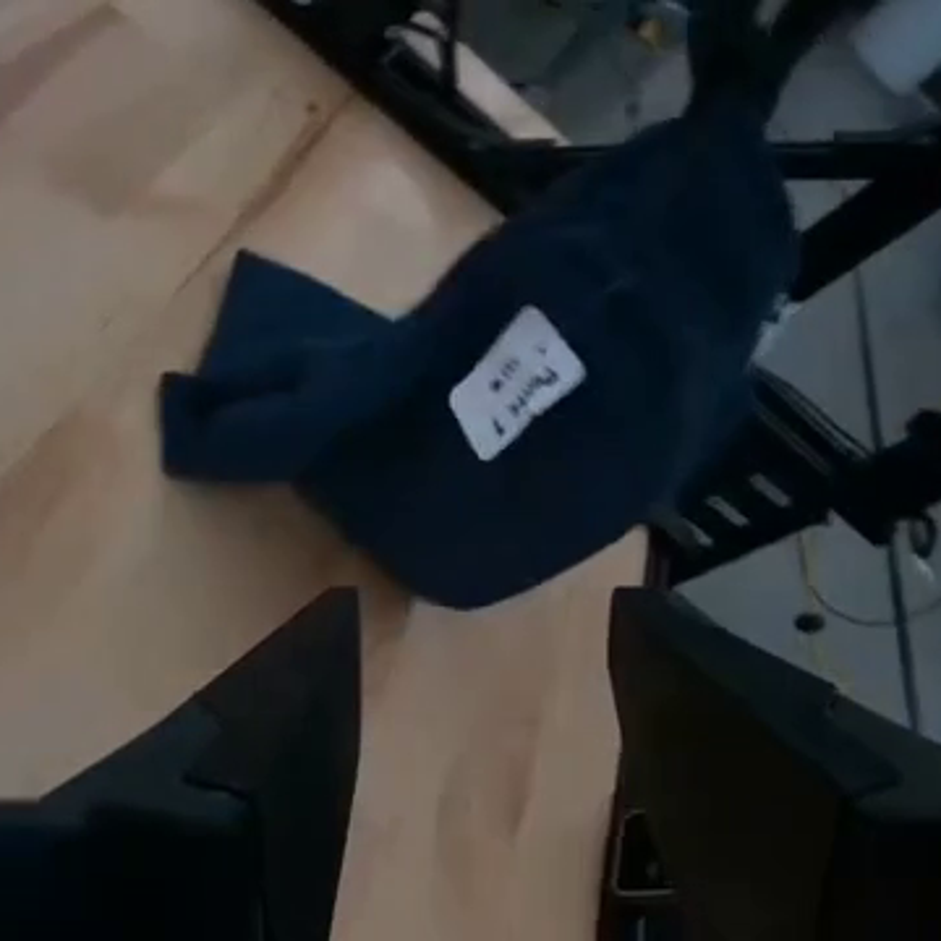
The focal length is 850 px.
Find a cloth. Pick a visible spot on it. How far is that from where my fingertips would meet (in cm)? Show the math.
Where the fingertips would meet: pixel (501, 627), depth ≈ 11.0 cm
Cloth: pixel (652, 260), depth ≈ 27.9 cm
Forward = object depth - fingertip depth = 27.9 - 11.0 = 16.9 cm
Right of the fingertips ≈ 6.6 cm
Down from the fingertips ≈ -9.2 cm
Distance = √(forward² + right² + down²) = √(16.9² + 6.6² + (-9.2)²) = 20.3 cm
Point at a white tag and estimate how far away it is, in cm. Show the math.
Location: (529, 369)
Opposite edges: (485, 359), (540, 415)
Size in the image = √((540 - 485)² + (415 - 359)²) = 78 px
Physical size ≈ 2.9 cm
Depth = focal length · physical size / size in the image = 850 · 2.9 / 78 = 31.6 cm
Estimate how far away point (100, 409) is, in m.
0.375
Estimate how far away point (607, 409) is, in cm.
30.3
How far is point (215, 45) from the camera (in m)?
0.540
